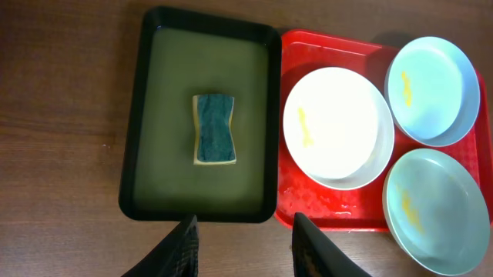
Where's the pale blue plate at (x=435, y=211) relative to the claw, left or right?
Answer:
Right, that's it.
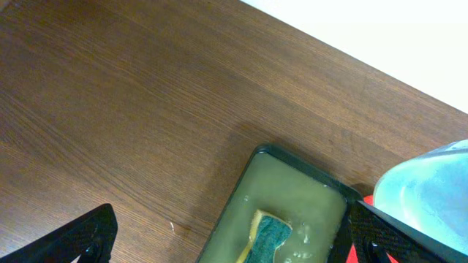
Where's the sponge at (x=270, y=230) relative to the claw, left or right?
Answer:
Right, that's it.
